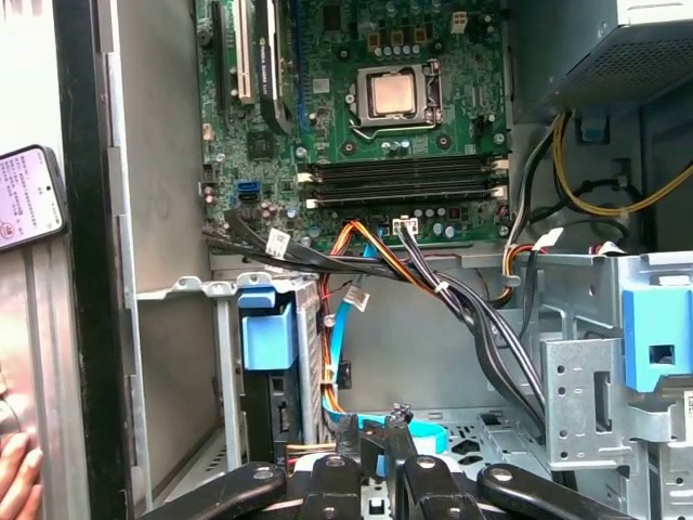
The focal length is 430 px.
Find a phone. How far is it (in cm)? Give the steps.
Pixel: (27, 195)
Endpoints: (34, 144), (34, 239)
Apparent size = 239 − 144 = 95 px
Actual size ≈ 8.2 cm
Depth = focal length × actual size ÷ apparent size = 430 × 8.2 ÷ 95 = 37.1 cm
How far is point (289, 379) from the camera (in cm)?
21.7
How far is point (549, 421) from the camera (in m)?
0.20
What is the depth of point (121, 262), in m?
0.20
